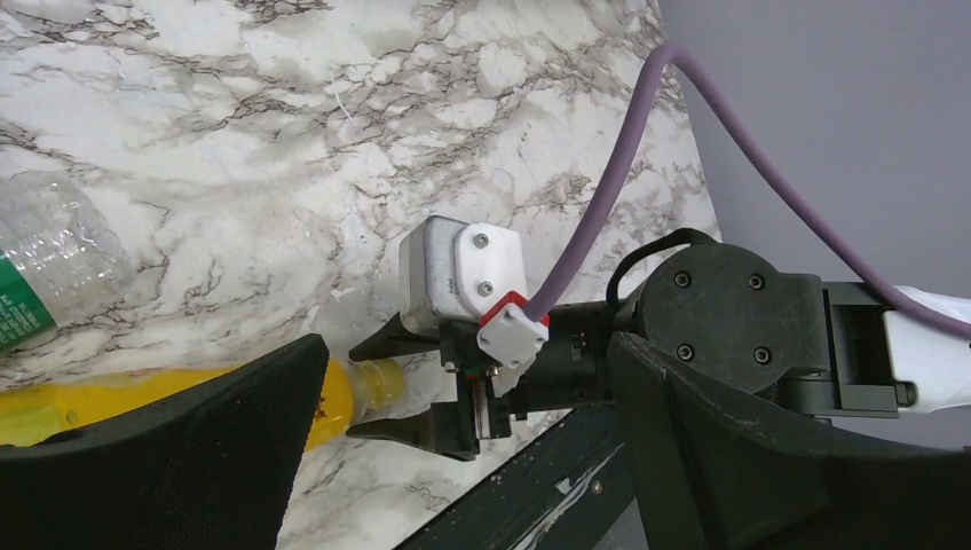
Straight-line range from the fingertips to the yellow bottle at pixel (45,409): 7.8in.
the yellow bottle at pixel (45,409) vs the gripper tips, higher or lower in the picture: Lower.
